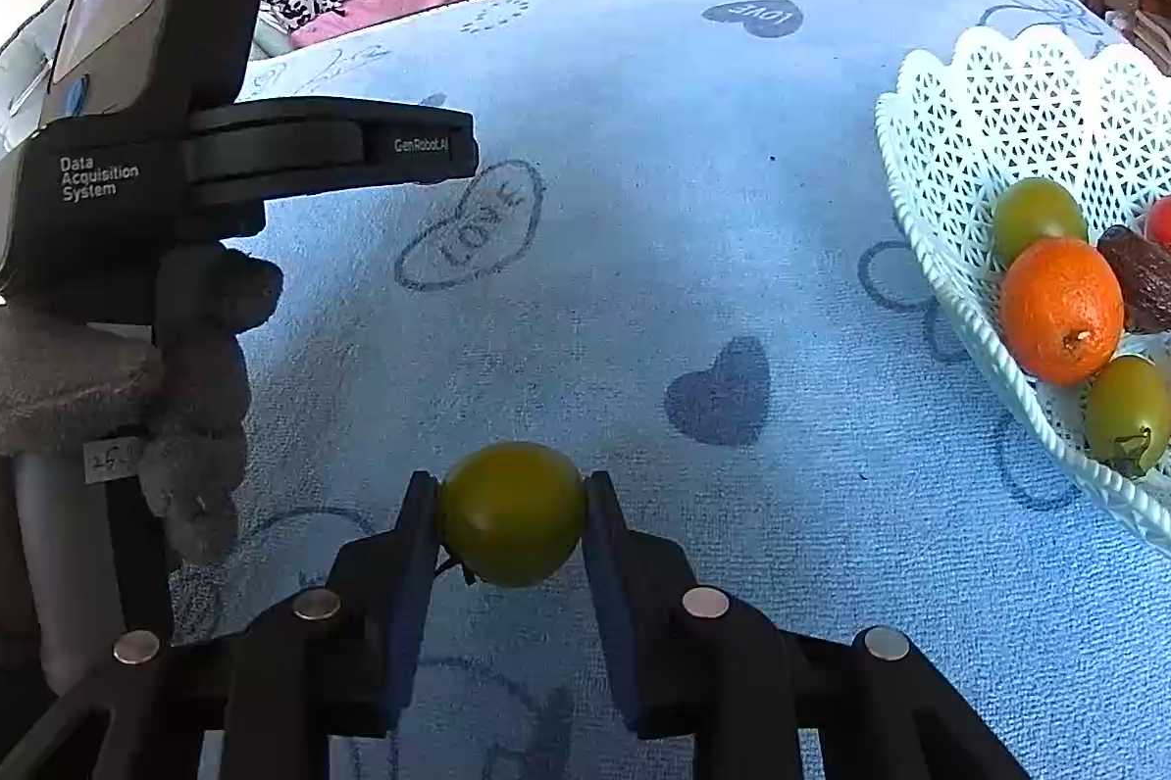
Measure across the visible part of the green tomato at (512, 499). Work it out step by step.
Actual size ≈ 2.9 cm
Endpoints: (505, 587), (517, 442)
Size in pixels = √((517 − 505)² + (587 − 442)²) = 145 px
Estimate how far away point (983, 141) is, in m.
0.149
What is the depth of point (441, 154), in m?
0.144
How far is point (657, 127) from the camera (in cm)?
25.6
